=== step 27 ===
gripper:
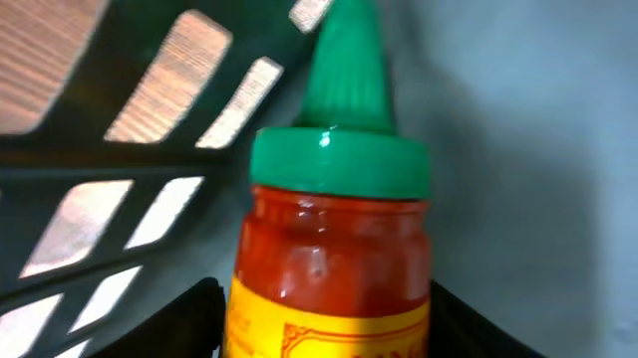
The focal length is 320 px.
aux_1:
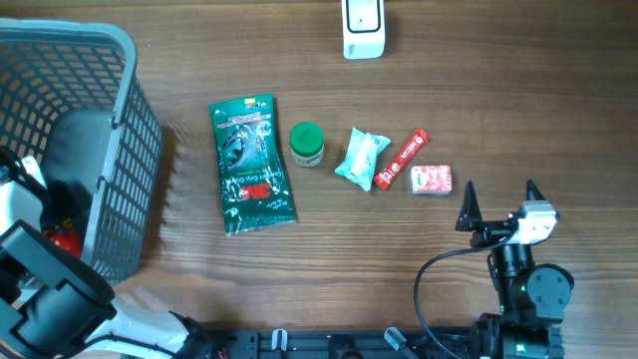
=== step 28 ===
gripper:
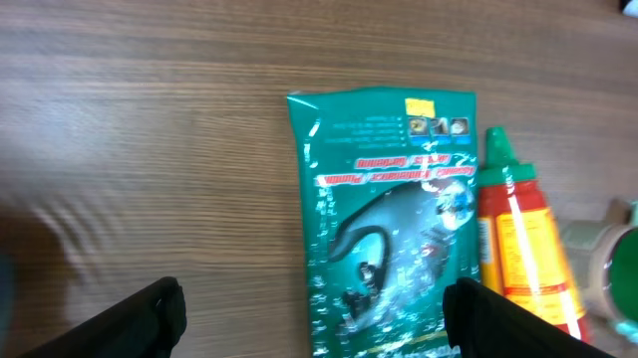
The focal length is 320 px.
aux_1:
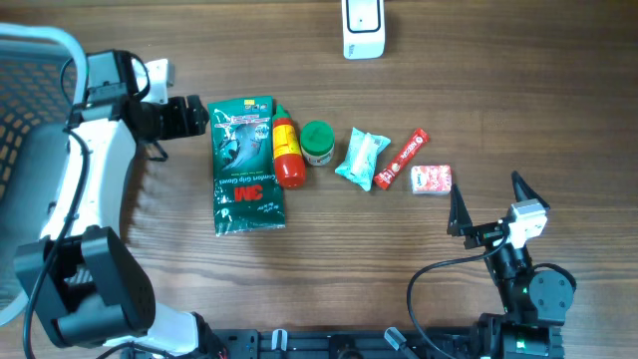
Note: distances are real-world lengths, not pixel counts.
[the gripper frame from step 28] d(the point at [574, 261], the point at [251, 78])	25.5 centimetres
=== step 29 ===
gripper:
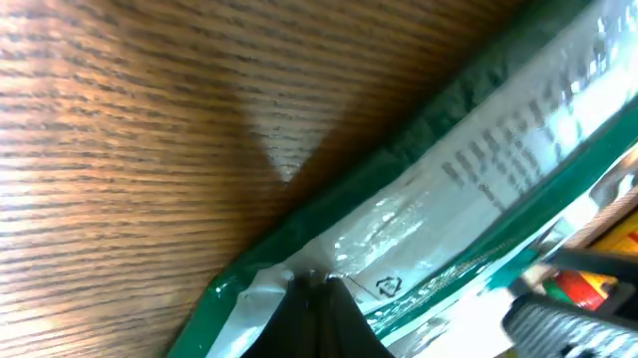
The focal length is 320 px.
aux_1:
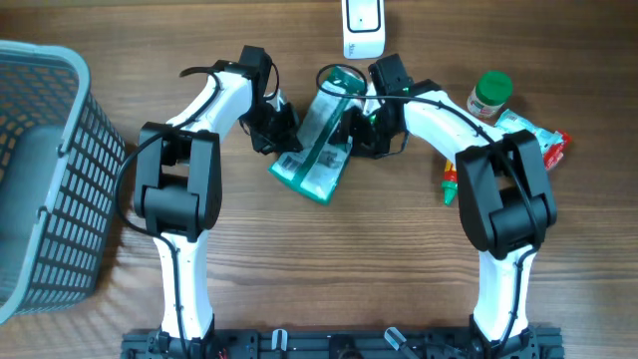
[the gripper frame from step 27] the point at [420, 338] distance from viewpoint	6.8 centimetres
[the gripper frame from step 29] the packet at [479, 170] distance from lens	9.1 centimetres
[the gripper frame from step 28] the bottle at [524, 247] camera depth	21.2 centimetres
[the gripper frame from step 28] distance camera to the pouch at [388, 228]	21.6 centimetres
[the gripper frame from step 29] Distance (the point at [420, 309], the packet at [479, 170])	6.0 centimetres
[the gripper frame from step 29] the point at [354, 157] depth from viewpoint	7.6 centimetres
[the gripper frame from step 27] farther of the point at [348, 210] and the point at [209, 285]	the point at [209, 285]
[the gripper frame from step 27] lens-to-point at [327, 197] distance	6.6 centimetres
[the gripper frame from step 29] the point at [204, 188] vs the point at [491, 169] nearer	the point at [204, 188]
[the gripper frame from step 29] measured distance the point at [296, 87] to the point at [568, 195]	12.0 centimetres
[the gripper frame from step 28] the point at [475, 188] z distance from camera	23.2 centimetres
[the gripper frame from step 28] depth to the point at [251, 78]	21.4 centimetres
